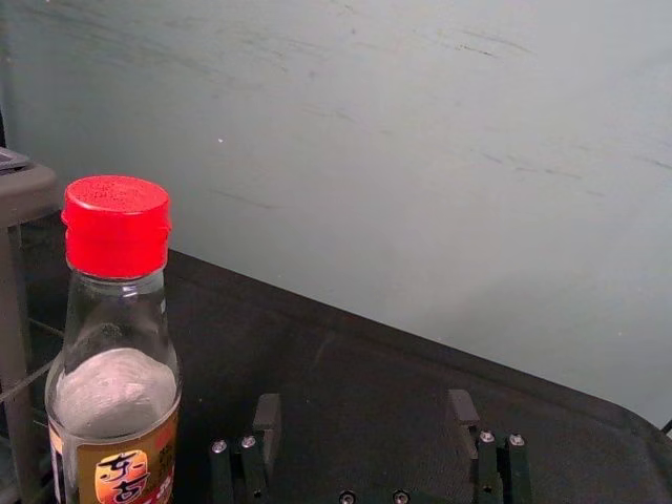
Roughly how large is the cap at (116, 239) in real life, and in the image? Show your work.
Physical size ≈ 3.4 cm
Endpoints: (116, 175), (116, 277)
Size in the image = 277 - 175 = 102 px
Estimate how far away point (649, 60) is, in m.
0.511
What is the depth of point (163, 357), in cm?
16.4
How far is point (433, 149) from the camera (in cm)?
61.2
